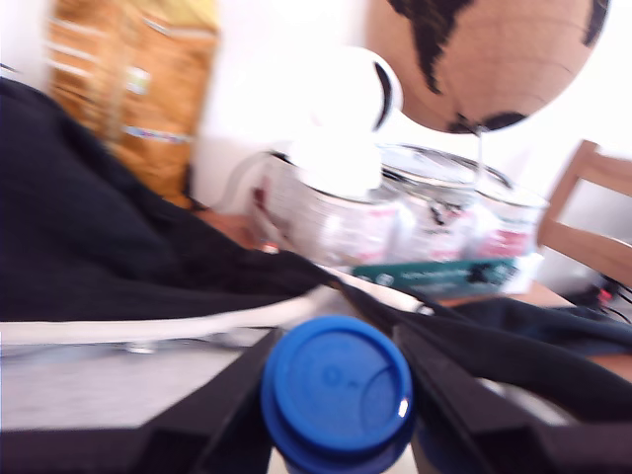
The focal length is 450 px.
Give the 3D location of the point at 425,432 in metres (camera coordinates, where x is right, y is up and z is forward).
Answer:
(0.023, -0.043, 0.099)

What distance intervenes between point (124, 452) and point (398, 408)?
0.182 feet

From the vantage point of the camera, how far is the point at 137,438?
0.058 m

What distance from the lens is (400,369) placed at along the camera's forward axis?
0.323ft

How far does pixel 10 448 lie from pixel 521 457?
6.6 centimetres

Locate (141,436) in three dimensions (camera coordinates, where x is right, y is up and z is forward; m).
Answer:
(-0.023, -0.026, 0.058)

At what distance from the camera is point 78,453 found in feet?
0.181

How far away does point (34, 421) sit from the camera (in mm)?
260

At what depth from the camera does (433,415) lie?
93mm

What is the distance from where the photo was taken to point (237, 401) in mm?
88

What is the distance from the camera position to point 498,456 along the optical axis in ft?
0.216

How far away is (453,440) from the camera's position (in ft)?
0.271

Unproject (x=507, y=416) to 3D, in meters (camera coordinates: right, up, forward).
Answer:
(0.034, -0.033, 0.081)

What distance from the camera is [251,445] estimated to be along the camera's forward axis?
3.81 inches

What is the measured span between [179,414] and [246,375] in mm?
19
